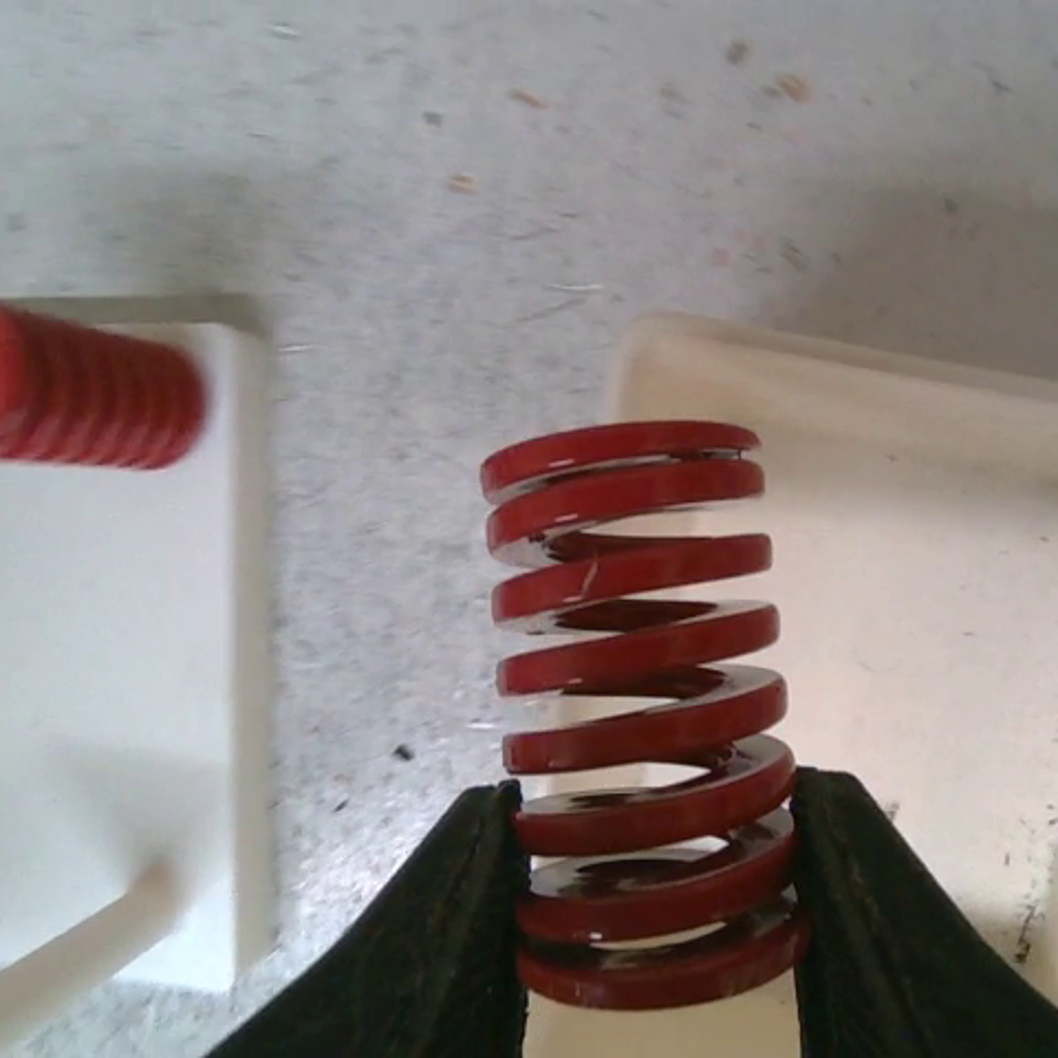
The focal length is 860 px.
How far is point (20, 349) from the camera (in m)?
0.15
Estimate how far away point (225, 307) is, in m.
0.21
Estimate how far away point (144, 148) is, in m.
0.21
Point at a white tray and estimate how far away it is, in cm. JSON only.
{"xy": [1008, 549], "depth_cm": 18.3}
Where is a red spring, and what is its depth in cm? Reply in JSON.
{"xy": [627, 887], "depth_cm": 8.5}
